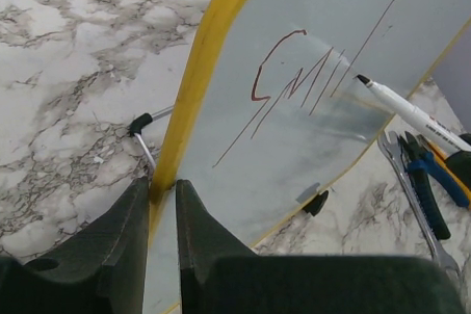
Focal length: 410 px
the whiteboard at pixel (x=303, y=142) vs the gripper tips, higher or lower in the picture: higher
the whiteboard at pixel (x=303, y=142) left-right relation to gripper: right
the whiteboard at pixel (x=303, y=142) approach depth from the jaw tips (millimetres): 64
